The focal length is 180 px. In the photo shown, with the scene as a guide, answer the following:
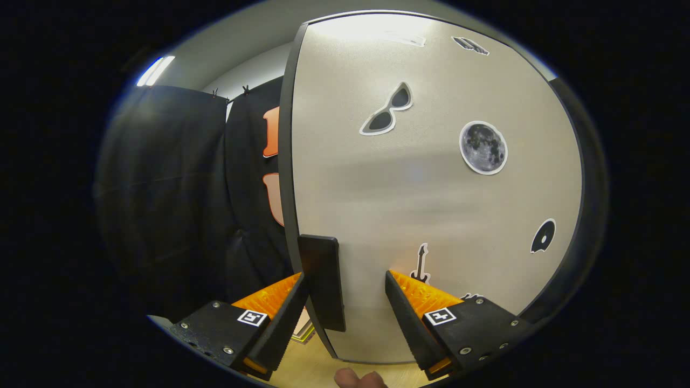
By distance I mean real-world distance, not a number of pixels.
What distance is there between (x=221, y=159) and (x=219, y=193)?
23.7cm

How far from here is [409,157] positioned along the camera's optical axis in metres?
0.110

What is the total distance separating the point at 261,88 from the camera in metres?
0.772

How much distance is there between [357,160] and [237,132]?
1.077m

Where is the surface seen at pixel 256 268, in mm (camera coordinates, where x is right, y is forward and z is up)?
(-552, 874, -456)

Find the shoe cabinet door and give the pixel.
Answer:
[426, 184]

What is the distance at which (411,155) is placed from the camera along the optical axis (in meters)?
0.110

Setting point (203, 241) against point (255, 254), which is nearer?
point (203, 241)

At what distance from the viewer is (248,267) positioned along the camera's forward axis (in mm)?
846

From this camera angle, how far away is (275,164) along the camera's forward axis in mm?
769

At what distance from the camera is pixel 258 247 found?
862mm

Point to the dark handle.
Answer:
(323, 279)

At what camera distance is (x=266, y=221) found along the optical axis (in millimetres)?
825

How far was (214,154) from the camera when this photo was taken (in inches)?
30.99

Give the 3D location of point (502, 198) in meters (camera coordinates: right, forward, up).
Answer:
(0.113, 0.095, 0.002)

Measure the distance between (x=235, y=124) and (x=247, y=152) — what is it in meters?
0.294

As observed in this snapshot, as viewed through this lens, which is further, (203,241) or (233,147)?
(233,147)

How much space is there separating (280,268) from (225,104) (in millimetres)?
1288
